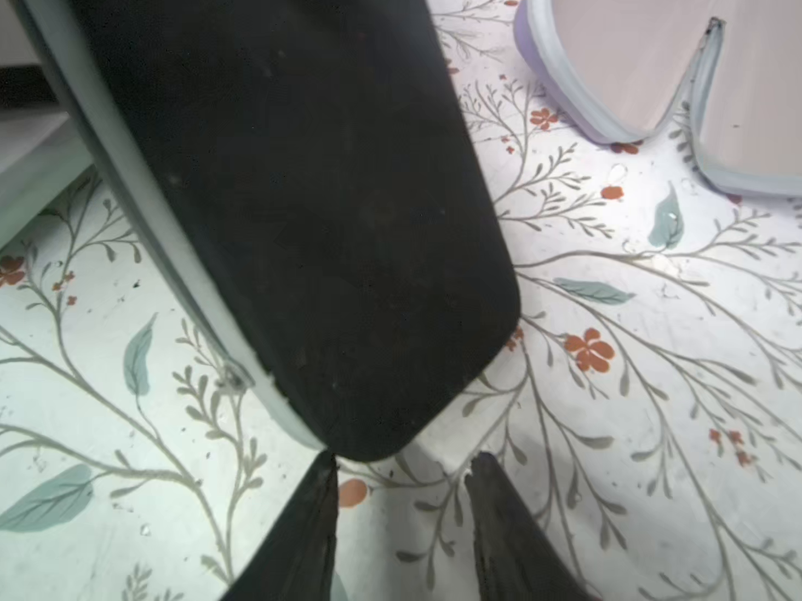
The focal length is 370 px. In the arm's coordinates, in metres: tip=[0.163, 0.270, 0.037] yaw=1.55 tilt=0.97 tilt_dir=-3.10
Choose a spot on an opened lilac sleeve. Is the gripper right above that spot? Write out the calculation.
Opened lilac sleeve: pixel (623, 46)
Where the gripper would land: (413, 476)
Offset right in the picture ≈ 0.102 m
Offset up in the picture ≈ 0.172 m
Picture right, in the arm's axes = (cos(yaw), sin(yaw)) = (cos(1.55), sin(1.55)) = (0.021, 1.000)
Picture up, in the arm's axes = (-sin(yaw), cos(yaw)) = (-1.000, 0.021)
Move = offset right · picture right + offset up · picture up = 0.102 · (0.021, 1.000) + 0.172 · (-1.000, 0.021) = (-0.170, 0.106) m
Goal = tip + move = (0.163, 0.270) + (-0.170, 0.106) = (-0.007, 0.376) m
Distance to move = √((-0.170)² + 0.106²) = 0.200 m
Lined up (within 0.02 m)? 0.200 ≥ 0.02, so no
